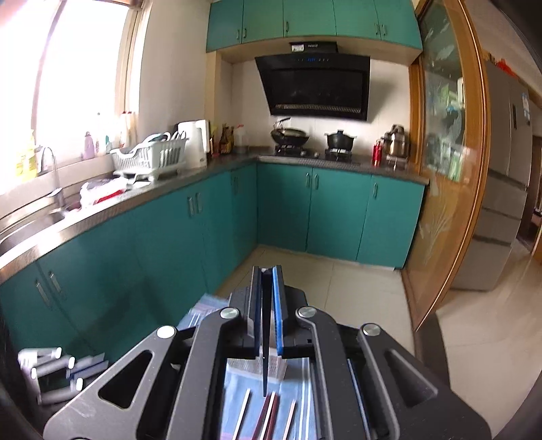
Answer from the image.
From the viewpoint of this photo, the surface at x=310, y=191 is 148.1 cm away.
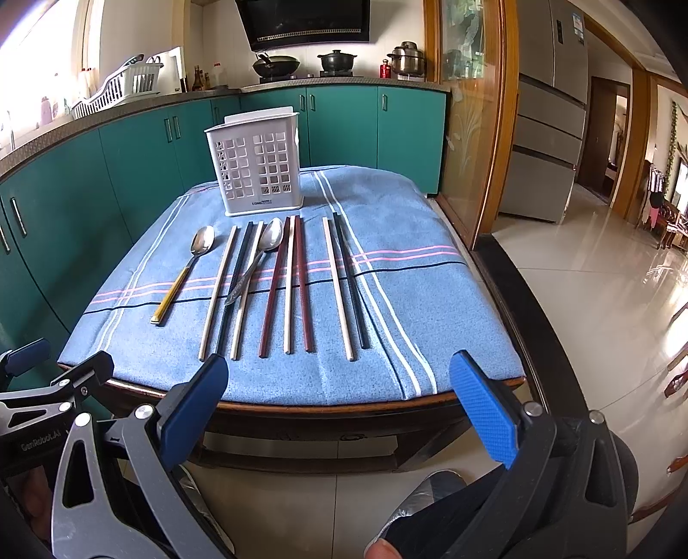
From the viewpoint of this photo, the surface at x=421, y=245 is 33.4 cm away.
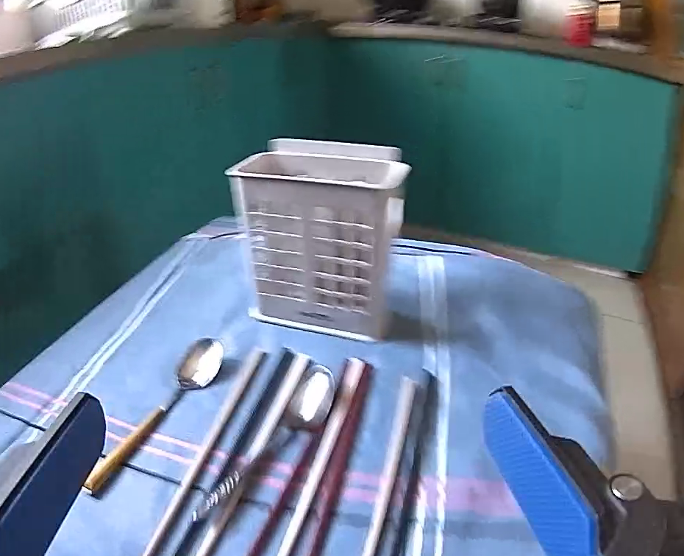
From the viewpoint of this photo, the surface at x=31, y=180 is 61.5 cm away.
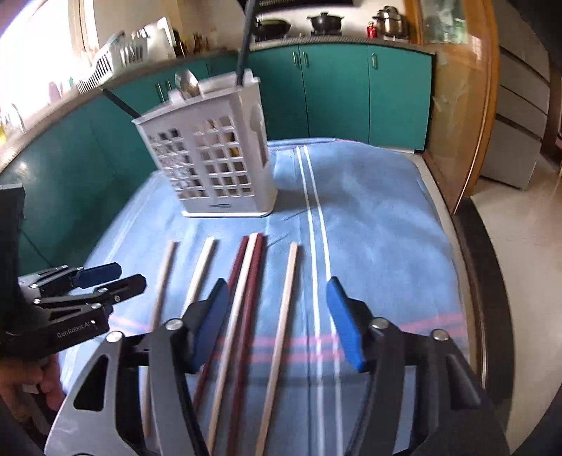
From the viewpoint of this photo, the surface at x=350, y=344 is 7.1 cm away.
